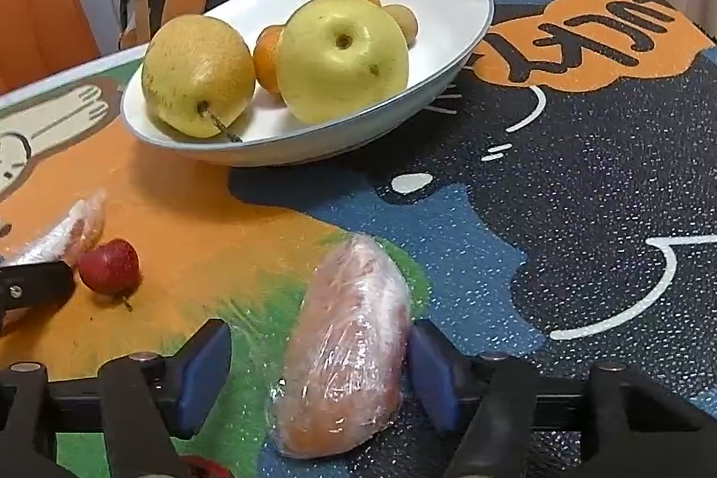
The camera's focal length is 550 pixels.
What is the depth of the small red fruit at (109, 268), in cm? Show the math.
Physical size: about 2.3 cm
Opposite edges: (98, 245), (123, 295)
Size in pixels = sqrt((123 - 98)^2 + (295 - 245)^2) = 56 px
Depth = focal length * physical size / size in pixels = 550 * 2.3 / 56 = 22.6 cm
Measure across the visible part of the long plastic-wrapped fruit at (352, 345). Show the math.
Physical size: about 6.2 cm
Opposite edges: (316, 457), (383, 251)
Size in pixels = sqrt((383 - 316)^2 + (457 - 251)^2) = 217 px
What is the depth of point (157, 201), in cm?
27.1
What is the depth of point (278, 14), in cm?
35.0
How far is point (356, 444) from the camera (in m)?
0.141
